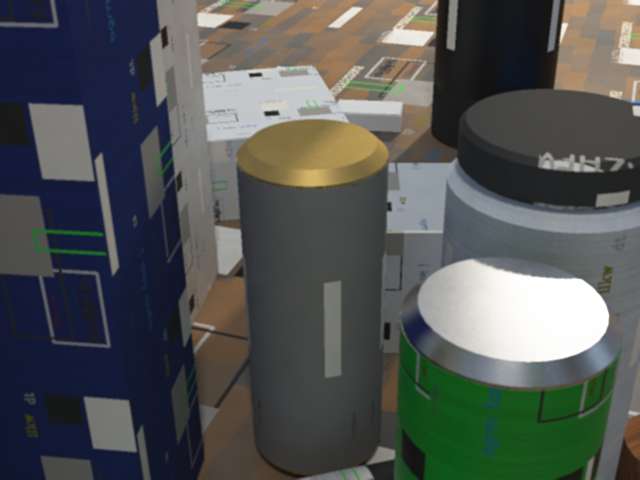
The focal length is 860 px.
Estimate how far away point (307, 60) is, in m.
0.815
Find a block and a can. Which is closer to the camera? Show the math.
Block: pixel (373, 114), depth: about 65.0 cm
Can: pixel (314, 290), depth: about 29.5 cm
Depths: 29.5 < 65.0
Closer: can
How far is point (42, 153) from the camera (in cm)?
21.8
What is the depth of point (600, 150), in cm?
24.6
